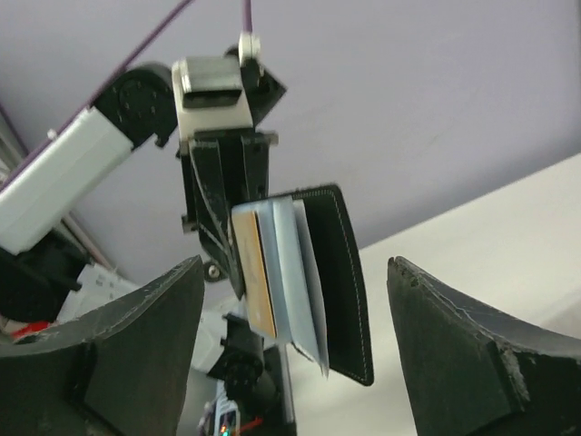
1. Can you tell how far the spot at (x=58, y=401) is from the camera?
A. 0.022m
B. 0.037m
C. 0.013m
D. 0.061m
D
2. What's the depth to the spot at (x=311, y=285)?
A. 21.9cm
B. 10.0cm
A
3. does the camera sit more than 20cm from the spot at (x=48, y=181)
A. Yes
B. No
A
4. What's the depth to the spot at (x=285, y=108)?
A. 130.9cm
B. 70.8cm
B
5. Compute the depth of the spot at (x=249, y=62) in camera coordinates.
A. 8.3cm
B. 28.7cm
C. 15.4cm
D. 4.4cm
B
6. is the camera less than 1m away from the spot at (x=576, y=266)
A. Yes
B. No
A
